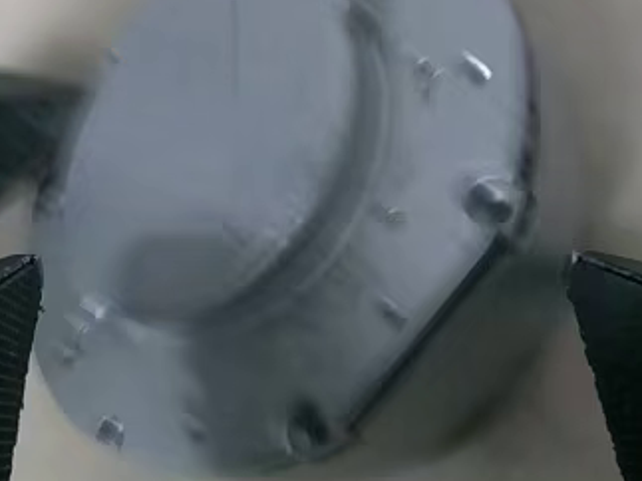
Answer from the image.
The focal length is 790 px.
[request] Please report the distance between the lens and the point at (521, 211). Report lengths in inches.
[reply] 3.5in
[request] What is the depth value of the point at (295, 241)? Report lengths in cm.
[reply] 9.3cm
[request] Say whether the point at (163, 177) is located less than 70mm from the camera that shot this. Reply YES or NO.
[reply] NO
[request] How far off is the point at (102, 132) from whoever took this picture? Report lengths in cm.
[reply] 12.7cm
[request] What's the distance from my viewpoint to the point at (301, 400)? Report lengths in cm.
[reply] 9.3cm
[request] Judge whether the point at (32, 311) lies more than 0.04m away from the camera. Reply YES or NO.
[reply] YES
